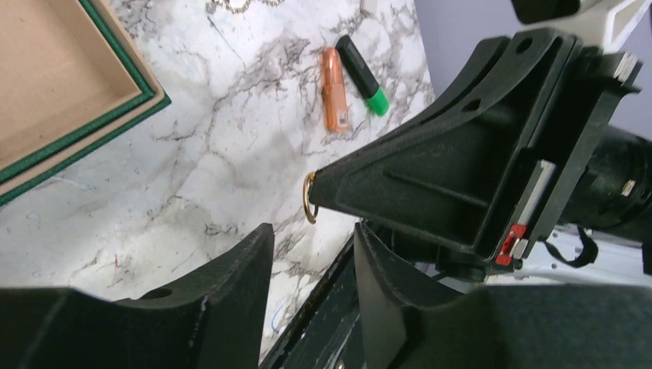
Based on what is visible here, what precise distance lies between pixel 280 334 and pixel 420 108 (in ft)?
1.361

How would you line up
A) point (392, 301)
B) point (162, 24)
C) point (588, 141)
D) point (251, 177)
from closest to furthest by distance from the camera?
point (392, 301) < point (588, 141) < point (162, 24) < point (251, 177)

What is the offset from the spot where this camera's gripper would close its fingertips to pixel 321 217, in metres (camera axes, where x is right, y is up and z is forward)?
(0.000, -0.011, 0.193)

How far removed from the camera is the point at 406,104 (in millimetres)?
502

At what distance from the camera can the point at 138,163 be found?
200 millimetres

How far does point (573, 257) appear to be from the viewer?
0.348 m

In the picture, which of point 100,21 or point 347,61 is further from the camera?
point 347,61

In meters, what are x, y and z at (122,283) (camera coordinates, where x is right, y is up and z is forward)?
(-0.122, -0.056, 0.194)

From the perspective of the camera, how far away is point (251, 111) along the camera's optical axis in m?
0.269

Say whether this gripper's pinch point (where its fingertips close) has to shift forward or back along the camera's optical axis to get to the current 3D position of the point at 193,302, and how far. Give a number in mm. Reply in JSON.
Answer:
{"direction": "back", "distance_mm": 88}

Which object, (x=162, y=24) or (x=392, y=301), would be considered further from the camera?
(x=162, y=24)

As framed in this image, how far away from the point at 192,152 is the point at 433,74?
1.674ft

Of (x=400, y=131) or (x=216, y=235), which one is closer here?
(x=400, y=131)

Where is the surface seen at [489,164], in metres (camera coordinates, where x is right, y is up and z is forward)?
(0.071, 0.011, 0.148)

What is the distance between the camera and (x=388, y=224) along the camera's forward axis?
0.496ft

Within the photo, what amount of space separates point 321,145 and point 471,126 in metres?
0.210

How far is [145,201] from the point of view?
0.204m

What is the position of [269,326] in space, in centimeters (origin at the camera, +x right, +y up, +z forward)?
(-5.2, -11.9, 28.6)

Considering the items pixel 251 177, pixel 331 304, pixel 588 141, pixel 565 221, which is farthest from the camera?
pixel 331 304

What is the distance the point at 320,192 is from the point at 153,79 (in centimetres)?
8.9

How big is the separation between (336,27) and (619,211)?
0.303m

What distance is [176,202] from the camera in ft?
0.720

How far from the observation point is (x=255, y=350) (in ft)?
0.337

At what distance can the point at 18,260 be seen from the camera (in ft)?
0.518

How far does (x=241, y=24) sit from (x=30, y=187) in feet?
0.642

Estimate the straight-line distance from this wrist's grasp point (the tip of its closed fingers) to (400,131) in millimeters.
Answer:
62

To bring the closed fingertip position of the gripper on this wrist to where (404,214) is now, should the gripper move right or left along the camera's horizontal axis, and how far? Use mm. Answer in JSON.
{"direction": "right", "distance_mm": 41}
